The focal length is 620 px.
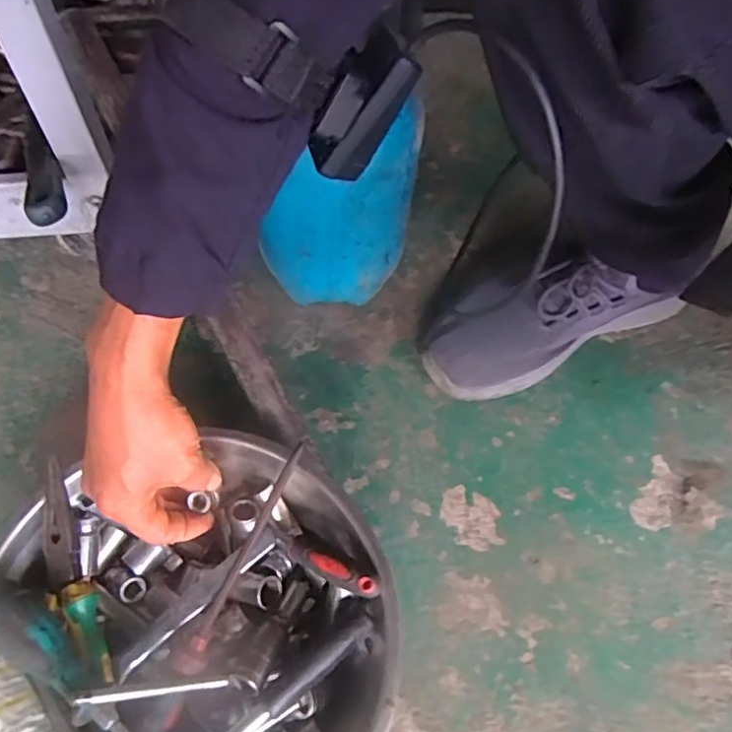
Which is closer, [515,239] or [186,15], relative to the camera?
[186,15]

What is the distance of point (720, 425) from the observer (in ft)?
1.790

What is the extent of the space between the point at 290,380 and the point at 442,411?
0.444ft

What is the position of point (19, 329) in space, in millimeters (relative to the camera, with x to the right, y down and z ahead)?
(-325, -32, 557)

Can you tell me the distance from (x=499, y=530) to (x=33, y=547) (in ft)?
1.120

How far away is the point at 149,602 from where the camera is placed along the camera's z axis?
1.377 feet

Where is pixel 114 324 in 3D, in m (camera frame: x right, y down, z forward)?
(-0.134, -0.021, 0.321)

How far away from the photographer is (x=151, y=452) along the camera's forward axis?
0.346m

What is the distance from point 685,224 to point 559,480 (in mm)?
207

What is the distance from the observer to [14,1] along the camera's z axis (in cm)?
36.7

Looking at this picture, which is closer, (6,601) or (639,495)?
(6,601)

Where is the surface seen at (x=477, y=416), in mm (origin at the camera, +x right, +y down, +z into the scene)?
(93, 46, 541)

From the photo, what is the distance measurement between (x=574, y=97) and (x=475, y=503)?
0.993 ft

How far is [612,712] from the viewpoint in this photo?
16.66 inches

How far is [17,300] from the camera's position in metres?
0.568

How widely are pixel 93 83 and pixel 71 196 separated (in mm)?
94

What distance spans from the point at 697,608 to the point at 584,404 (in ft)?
0.575

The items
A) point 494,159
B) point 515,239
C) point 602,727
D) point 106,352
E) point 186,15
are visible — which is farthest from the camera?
point 494,159

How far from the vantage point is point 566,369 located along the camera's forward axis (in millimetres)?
568

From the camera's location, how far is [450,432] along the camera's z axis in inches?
20.86

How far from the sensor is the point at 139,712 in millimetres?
345

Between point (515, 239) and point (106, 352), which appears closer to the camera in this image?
point (106, 352)

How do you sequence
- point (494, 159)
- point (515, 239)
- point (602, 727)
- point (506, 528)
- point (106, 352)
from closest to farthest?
point (106, 352) → point (602, 727) → point (506, 528) → point (515, 239) → point (494, 159)
